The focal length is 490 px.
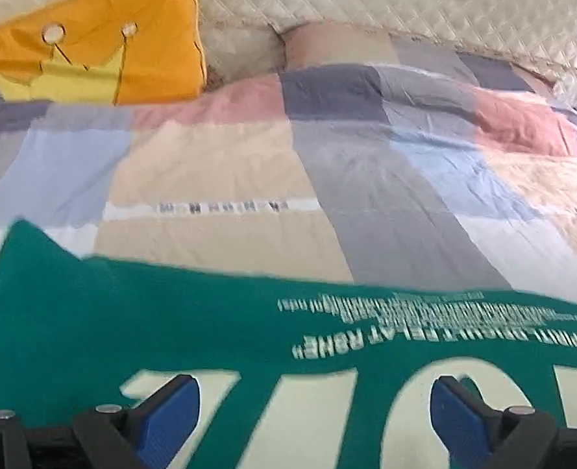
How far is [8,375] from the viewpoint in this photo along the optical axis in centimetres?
18.6

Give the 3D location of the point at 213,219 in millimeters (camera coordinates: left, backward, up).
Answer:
(80, -516, 16)

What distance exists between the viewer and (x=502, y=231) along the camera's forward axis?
1.864 feet

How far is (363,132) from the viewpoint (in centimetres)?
75.4

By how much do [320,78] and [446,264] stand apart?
0.46 meters

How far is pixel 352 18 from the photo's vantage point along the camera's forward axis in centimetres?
103.8

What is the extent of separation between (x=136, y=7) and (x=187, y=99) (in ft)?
0.77

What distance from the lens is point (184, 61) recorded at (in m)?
0.90

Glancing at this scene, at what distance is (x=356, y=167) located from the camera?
66.7cm

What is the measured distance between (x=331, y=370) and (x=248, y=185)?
1.303 feet

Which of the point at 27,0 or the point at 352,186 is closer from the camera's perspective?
the point at 352,186

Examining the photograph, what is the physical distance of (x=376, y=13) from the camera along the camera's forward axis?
1038mm

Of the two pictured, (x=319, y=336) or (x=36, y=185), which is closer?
(x=319, y=336)

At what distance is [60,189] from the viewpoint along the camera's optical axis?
0.54 metres

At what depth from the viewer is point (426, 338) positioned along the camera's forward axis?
24.0 centimetres

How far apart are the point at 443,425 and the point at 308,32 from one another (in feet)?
3.29

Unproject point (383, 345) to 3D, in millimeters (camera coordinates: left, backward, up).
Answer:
(-47, -237, -55)

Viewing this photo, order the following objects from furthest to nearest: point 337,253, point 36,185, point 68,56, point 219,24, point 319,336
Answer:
1. point 219,24
2. point 68,56
3. point 36,185
4. point 337,253
5. point 319,336

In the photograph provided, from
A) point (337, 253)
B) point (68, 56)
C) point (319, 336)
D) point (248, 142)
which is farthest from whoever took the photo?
point (68, 56)

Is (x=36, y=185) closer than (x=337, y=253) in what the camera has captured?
No

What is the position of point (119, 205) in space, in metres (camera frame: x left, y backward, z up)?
(0.188, -0.519, 0.034)

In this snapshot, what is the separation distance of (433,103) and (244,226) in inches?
18.95

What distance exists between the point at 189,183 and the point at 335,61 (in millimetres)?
483
